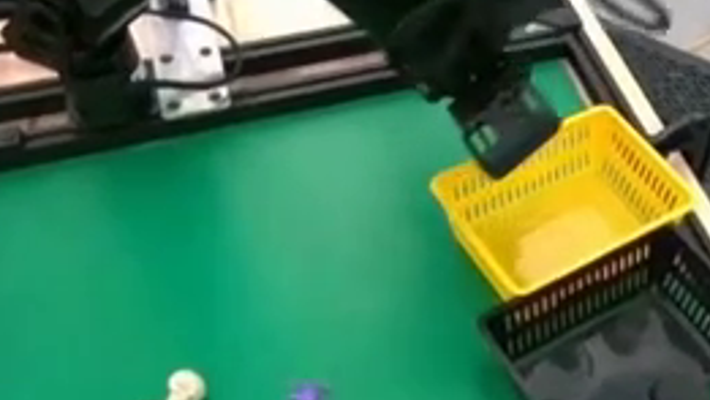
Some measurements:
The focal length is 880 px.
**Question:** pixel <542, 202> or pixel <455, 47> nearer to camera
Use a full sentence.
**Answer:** Between pixel <542, 202> and pixel <455, 47>, the one closer to the camera is pixel <455, 47>.

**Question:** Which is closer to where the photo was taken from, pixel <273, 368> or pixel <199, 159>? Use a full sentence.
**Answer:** Between pixel <273, 368> and pixel <199, 159>, the one closer to the camera is pixel <273, 368>.

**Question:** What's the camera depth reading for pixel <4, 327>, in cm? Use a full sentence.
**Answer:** Looking through the camera, pixel <4, 327> is about 62.9 centimeters away.

